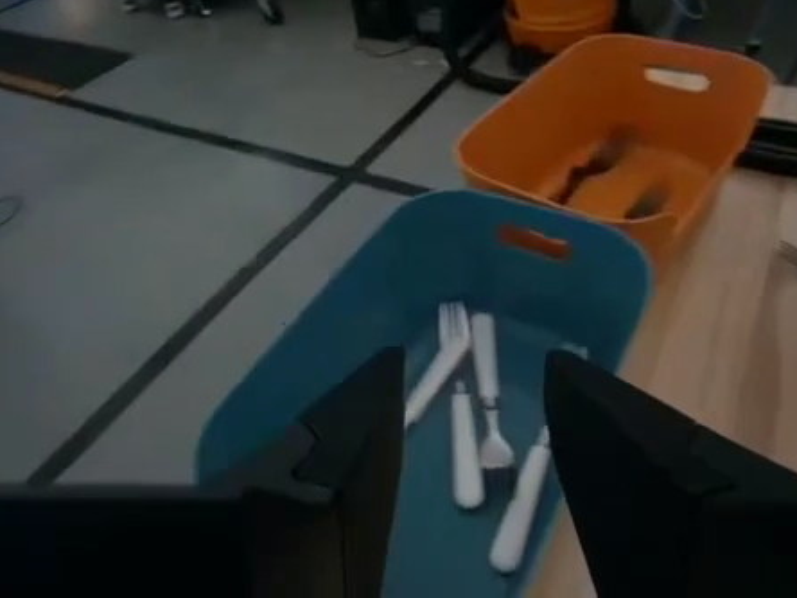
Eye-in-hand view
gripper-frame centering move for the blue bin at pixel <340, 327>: left 7.4cm and down 11.0cm
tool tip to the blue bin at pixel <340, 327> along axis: 26.4cm
